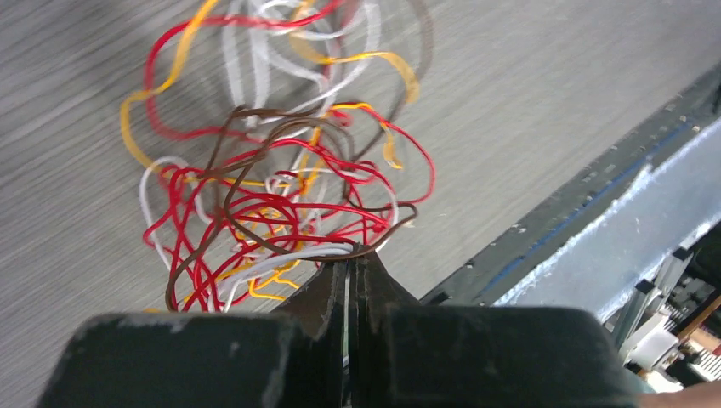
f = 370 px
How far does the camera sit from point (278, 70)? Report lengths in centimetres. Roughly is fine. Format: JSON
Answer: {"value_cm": 16}
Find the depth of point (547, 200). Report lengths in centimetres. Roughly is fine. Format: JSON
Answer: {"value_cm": 36}
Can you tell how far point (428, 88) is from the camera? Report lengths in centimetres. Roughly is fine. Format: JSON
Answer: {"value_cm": 21}
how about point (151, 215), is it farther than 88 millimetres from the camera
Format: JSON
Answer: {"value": true}
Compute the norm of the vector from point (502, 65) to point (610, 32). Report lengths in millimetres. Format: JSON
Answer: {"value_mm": 111}
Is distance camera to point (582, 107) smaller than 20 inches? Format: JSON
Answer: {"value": true}
